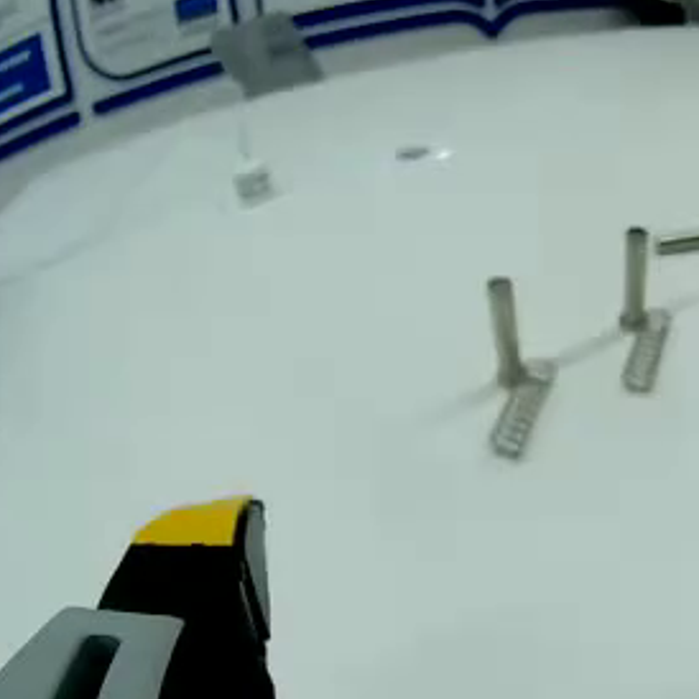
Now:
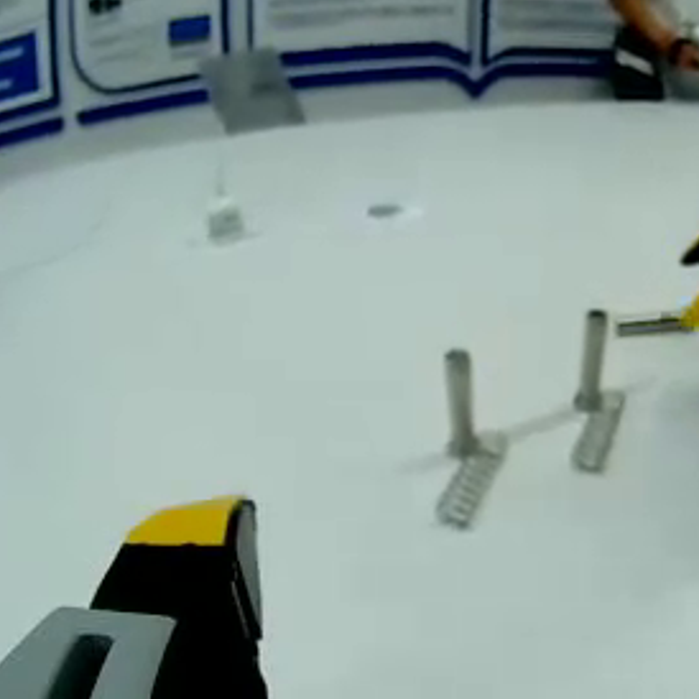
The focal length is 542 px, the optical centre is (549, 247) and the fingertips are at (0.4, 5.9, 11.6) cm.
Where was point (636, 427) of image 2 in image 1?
[683, 345]
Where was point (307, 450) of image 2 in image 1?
[350, 398]
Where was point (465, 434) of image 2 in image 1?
[512, 364]
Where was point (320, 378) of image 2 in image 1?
[359, 325]
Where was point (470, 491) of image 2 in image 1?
[521, 420]
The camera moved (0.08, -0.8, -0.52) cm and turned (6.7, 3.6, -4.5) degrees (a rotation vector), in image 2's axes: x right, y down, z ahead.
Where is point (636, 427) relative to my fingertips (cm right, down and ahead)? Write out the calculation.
In image 1: (683, 345)
Lens distortion: small
Corrected for the turn = (683, 345) rotated by (-6.7, -3.6, 4.5) degrees = (640, 420)
Shift in y = 420 - 427 = -7 px, too small to triangulate
Depth ≈ 28.0 cm
Right of the camera ≈ 4.7 cm
Down from the camera ≈ 9.8 cm
Offset = (right, down, depth) - fingertips = (4.7, 9.8, 28.0) - (0.4, 5.9, 11.6) = (4.3, 3.9, 16.4) cm
Would the fingertips close on that exact spot? no
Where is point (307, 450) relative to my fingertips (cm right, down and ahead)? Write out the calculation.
In image 1: (350, 398)
Lens distortion: too large to triangulate
Depth ≈ 24.4 cm
Right of the camera ≈ -12.4 cm
Down from the camera ≈ 10.4 cm
Offset = (right, down, depth) - fingertips = (-12.4, 10.4, 24.4) - (0.4, 5.9, 11.6) = (-12.8, 4.5, 12.8) cm
Would the fingertips close on that exact spot? no
